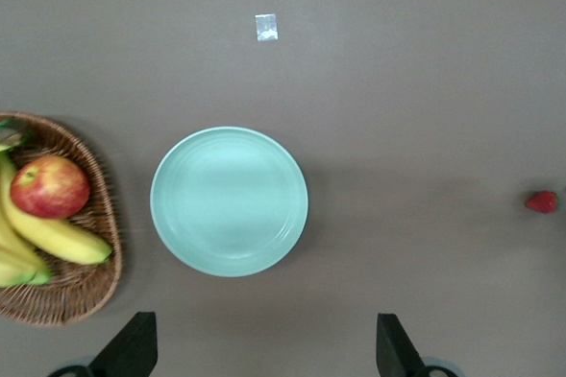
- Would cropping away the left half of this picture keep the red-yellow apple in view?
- no
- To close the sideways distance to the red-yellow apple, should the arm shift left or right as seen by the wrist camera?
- left
